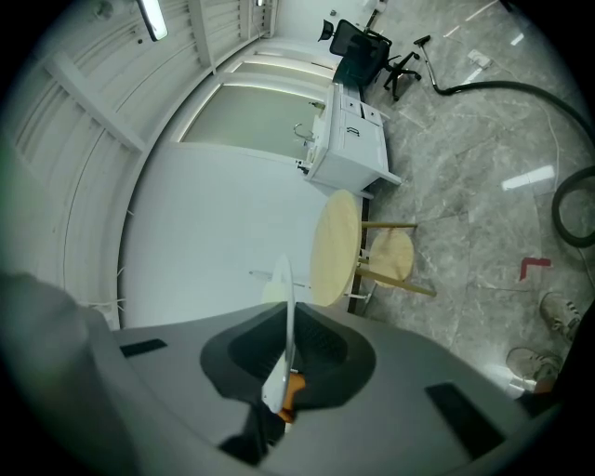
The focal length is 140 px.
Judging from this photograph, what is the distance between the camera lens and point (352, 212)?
0.487m

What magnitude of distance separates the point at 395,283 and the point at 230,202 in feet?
4.674

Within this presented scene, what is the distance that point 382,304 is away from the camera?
3.334ft

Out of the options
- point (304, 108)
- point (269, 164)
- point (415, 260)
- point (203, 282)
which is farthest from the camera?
point (304, 108)

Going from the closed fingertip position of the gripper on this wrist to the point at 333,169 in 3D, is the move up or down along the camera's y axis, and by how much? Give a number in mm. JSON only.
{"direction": "up", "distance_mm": 633}

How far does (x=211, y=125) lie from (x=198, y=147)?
1.544ft

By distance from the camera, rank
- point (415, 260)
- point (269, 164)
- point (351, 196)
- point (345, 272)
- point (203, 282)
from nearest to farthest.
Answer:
point (345, 272) → point (351, 196) → point (415, 260) → point (203, 282) → point (269, 164)

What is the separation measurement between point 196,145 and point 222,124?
496 mm

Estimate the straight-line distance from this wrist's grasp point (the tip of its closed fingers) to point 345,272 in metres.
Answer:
0.402

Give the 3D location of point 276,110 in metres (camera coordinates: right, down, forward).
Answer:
(-0.286, -1.743, 1.573)

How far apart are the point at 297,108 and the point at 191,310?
2819 mm

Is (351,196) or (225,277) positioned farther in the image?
(225,277)

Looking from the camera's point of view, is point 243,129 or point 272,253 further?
point 243,129

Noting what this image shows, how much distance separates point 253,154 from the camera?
1326mm

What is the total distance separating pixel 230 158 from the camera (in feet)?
4.208

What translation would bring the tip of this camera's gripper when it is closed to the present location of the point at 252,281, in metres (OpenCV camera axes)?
(-0.398, 0.367, 1.104)

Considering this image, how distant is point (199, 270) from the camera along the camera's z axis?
113.5cm

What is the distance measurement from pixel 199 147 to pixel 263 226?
3.908 ft

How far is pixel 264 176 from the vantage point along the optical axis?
132.4 centimetres

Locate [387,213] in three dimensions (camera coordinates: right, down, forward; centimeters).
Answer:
(86.3, -20.8, 120.8)

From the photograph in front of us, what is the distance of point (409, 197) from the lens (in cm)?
96.3

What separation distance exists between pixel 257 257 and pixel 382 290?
44.95 inches

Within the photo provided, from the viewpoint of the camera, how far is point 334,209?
697 millimetres

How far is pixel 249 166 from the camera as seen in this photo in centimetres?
130.8

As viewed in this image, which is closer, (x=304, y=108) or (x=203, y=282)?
(x=203, y=282)

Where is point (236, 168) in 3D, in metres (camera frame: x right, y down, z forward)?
(-0.612, -0.671, 1.284)

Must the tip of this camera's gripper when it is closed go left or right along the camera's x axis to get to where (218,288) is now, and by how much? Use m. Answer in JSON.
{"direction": "left", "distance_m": 0.719}
